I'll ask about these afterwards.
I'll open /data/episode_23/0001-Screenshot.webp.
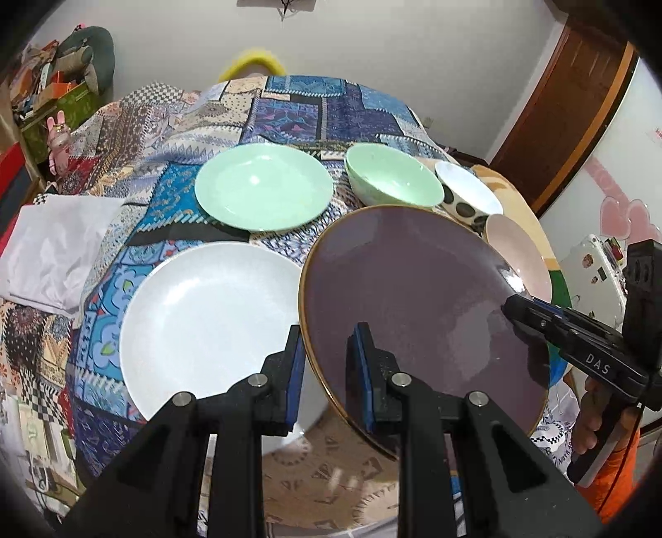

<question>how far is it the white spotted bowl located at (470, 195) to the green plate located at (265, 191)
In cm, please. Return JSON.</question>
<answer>{"estimate_cm": 36.5}</answer>
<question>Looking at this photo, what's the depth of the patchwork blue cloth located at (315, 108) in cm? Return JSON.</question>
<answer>{"estimate_cm": 64.0}</answer>
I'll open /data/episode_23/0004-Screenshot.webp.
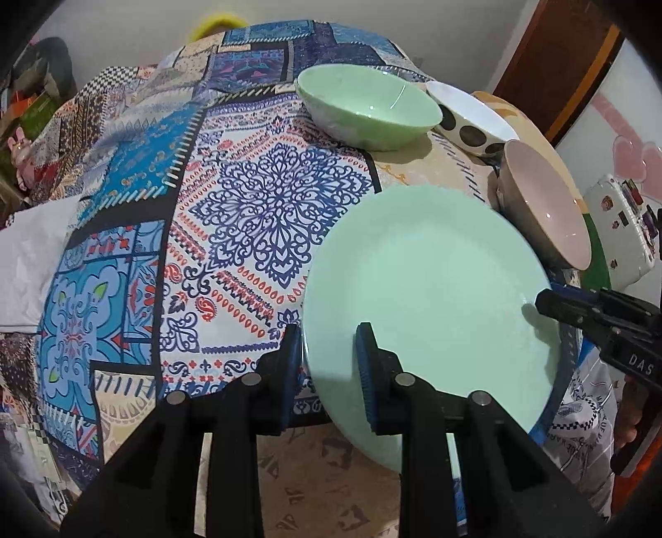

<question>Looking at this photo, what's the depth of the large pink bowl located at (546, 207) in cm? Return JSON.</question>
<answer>{"estimate_cm": 22.8}</answer>
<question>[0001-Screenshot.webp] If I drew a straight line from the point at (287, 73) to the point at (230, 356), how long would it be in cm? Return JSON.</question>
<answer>{"estimate_cm": 155.3}</answer>
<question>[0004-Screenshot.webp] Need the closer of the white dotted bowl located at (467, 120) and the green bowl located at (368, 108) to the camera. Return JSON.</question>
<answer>{"estimate": "white dotted bowl"}</answer>
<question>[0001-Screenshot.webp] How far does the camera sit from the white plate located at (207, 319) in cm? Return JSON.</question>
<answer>{"estimate_cm": 20.6}</answer>
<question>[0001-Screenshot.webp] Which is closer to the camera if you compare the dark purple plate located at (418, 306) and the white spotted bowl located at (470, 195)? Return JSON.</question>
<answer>{"estimate": "dark purple plate"}</answer>
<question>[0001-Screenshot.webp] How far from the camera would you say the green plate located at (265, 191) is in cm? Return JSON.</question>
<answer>{"estimate_cm": 32.0}</answer>
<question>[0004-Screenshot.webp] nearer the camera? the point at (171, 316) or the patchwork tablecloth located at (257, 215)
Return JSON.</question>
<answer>{"estimate": "point at (171, 316)"}</answer>
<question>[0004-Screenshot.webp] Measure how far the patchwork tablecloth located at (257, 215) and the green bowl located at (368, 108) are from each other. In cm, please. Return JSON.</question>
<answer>{"estimate_cm": 19.1}</answer>
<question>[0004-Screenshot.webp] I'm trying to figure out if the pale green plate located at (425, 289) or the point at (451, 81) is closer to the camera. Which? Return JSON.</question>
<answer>{"estimate": "pale green plate located at (425, 289)"}</answer>
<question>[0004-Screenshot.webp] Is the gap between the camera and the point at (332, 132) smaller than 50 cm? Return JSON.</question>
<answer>{"estimate": true}</answer>
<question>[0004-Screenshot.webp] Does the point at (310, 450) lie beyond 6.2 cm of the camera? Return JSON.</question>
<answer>{"estimate": true}</answer>
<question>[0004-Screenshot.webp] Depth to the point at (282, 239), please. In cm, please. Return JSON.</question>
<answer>{"estimate_cm": 17.2}</answer>
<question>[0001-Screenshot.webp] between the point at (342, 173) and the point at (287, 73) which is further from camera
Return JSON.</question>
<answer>{"estimate": "point at (287, 73)"}</answer>
